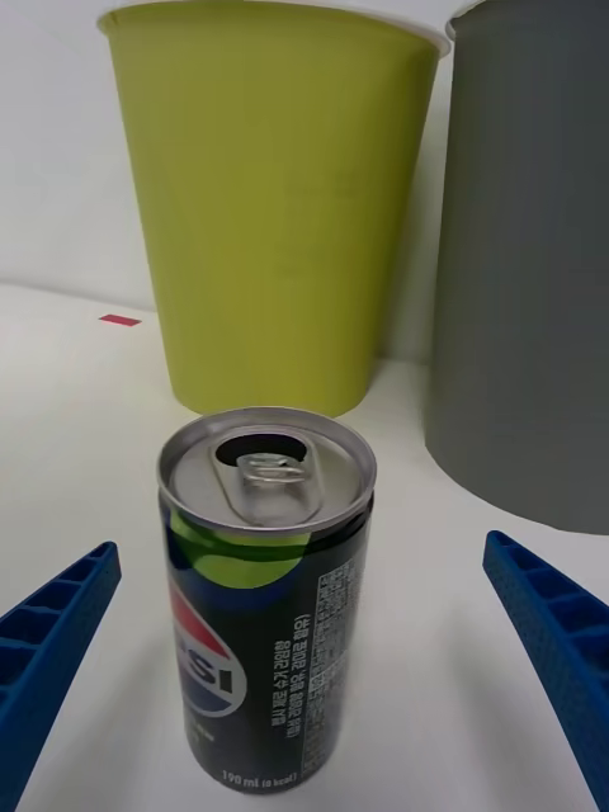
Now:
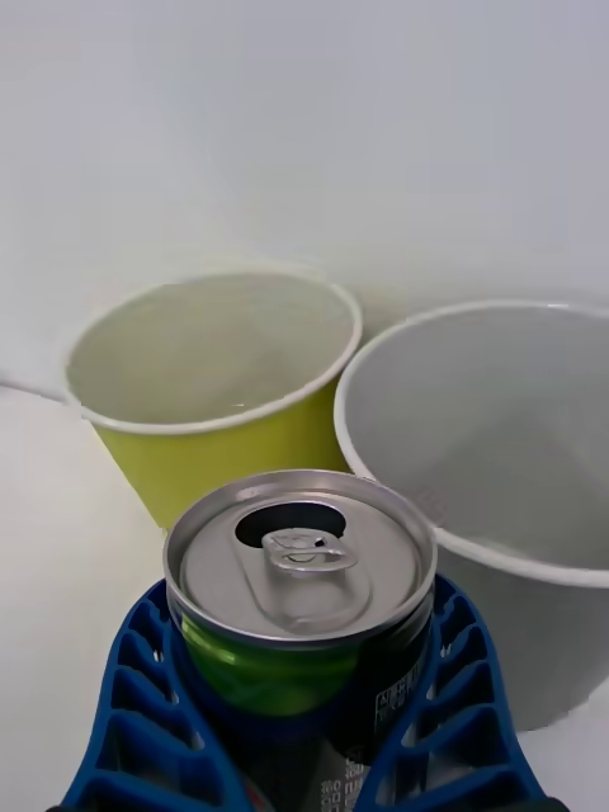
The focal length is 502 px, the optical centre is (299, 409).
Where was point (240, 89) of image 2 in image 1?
out of view
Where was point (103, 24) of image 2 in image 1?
out of view
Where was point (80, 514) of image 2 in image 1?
[45, 354]
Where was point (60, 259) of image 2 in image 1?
[85, 80]
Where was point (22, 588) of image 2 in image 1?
out of view
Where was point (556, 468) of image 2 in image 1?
out of view
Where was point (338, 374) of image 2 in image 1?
[441, 44]
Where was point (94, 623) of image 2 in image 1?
[51, 426]
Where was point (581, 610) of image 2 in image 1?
out of view
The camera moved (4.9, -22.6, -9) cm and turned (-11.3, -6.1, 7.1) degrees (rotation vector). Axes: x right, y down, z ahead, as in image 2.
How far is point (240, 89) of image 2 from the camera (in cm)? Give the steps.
In image 1: out of view, so can't triangulate
Depth ≈ 32.8 cm
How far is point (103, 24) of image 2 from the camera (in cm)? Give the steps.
In image 1: out of view, so can't triangulate
Depth ≈ 34.0 cm
